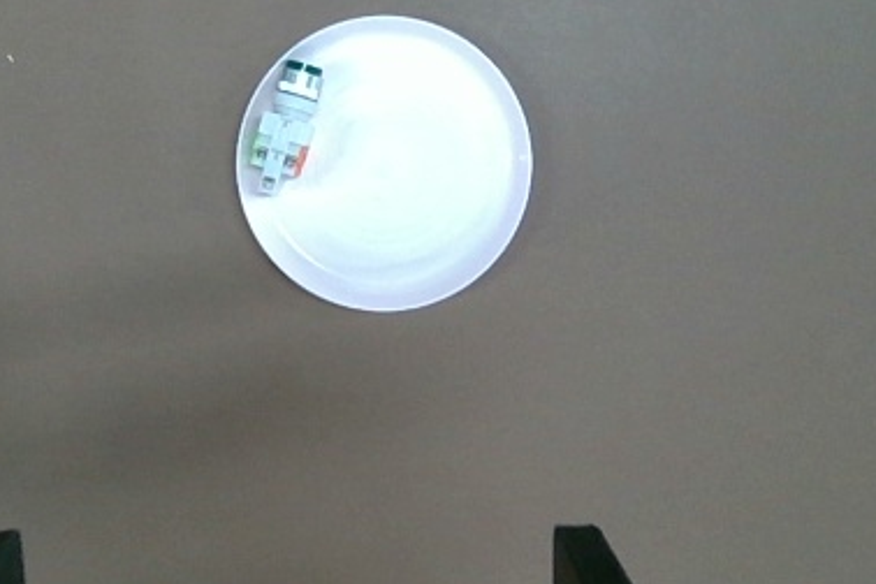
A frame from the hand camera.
The real-world width of the plate is close to 18.4 cm.
Along the camera's viewing axis, the plate is 57.7 cm out.
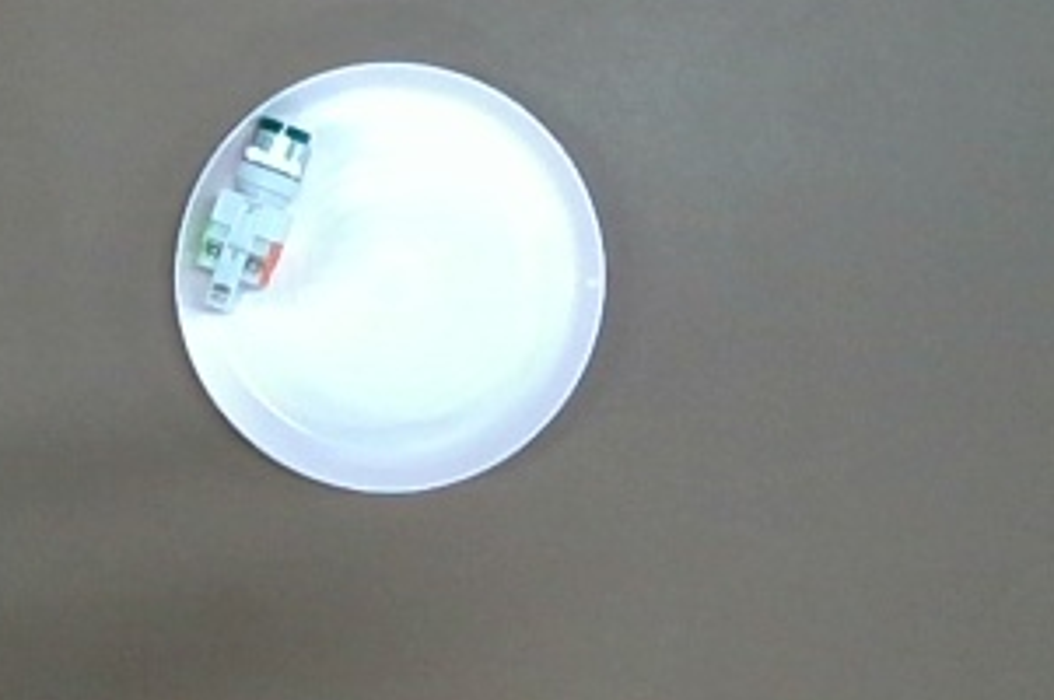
Along the camera's viewing axis, the plate at <421, 330> is 59.8 cm out.
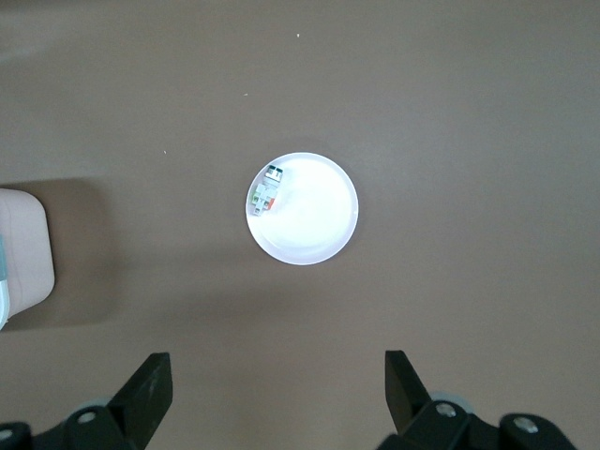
Along the camera's viewing axis, the plate is 61.2 cm out.
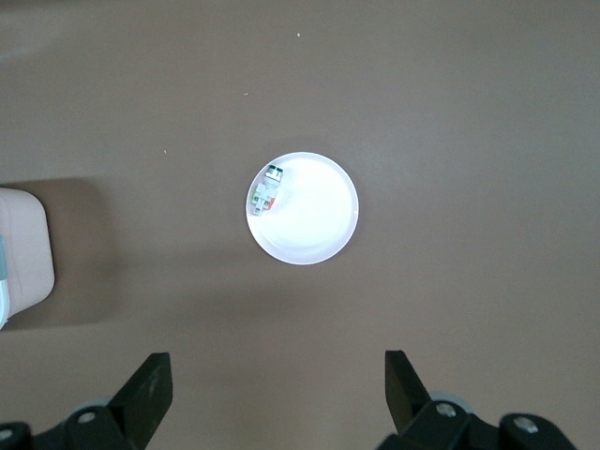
Along the camera's viewing axis, the plate is 61.1 cm out.
